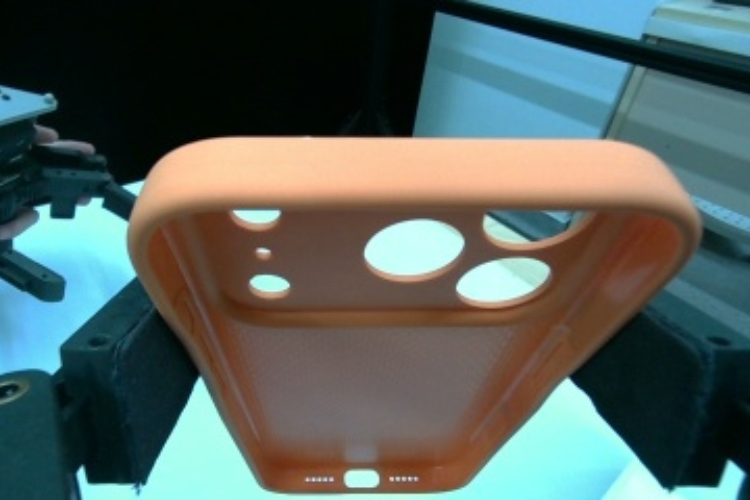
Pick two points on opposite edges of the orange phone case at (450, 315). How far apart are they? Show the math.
True span ≈ 7.1 cm
Opposite edges: (163, 315), (634, 315)
Apparent span = 634 - 163 = 471 px
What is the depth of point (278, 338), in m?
0.084
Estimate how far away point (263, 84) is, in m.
1.290
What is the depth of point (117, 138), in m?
1.113
